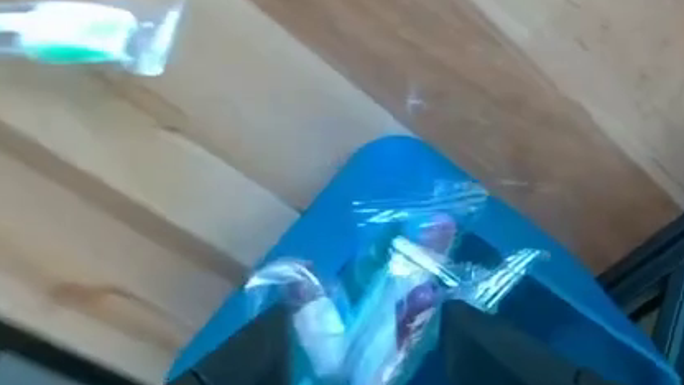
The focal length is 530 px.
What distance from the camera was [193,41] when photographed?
17.3cm

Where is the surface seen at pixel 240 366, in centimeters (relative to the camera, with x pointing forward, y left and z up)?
(7.3, 1.4, -2.4)

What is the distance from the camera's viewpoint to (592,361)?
156 mm

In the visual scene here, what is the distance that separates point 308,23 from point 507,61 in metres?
0.066

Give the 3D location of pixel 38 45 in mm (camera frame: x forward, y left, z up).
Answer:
(157, 90, 43)

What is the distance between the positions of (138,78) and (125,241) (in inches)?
2.73

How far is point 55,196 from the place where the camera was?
20.1cm

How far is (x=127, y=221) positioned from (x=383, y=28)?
121 millimetres

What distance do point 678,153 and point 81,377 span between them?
27.7 centimetres

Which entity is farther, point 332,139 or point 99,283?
point 99,283

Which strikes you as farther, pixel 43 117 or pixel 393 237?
pixel 43 117

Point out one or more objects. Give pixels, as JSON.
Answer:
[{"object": "wrapped toothbrush", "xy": [374, 320]}]

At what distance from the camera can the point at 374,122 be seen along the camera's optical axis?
189mm

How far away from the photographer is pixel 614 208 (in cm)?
21.0

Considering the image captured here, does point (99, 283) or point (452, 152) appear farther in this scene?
point (99, 283)

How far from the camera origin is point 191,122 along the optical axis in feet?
0.614

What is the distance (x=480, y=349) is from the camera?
0.275 ft

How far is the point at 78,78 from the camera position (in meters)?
0.178
